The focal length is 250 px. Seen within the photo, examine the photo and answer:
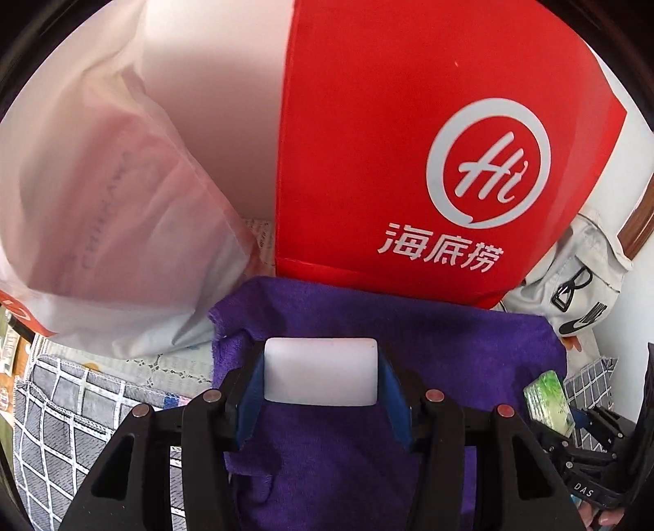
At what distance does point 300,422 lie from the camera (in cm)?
15.3

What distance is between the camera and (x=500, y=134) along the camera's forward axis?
0.276 feet

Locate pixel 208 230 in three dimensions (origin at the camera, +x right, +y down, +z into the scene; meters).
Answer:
(-0.066, -0.031, 0.133)

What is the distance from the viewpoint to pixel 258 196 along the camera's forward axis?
229mm

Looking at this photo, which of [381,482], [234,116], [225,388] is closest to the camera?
[225,388]

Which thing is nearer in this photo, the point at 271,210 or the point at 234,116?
the point at 234,116

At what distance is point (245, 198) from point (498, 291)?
0.843 ft

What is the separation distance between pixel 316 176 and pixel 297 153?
0.016m

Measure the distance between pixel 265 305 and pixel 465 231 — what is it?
0.141m

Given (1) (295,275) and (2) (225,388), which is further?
(1) (295,275)

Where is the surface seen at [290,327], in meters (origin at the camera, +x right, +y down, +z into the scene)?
(-0.024, 0.032, 0.183)

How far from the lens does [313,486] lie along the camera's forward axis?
0.410ft

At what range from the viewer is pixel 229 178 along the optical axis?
0.694 ft

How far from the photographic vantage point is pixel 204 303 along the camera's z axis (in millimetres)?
149

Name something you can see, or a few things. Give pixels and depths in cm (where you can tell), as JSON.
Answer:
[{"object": "red paper bag", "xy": [429, 143], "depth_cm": 9.7}, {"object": "white sponge block", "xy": [321, 376], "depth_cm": 10.3}, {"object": "purple towel", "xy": [429, 343], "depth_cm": 20.3}, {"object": "white plastic bag", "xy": [102, 225]}]

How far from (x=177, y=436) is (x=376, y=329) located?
0.161m

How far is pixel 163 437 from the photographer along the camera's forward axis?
60mm

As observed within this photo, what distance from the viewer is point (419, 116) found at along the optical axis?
8.7 cm
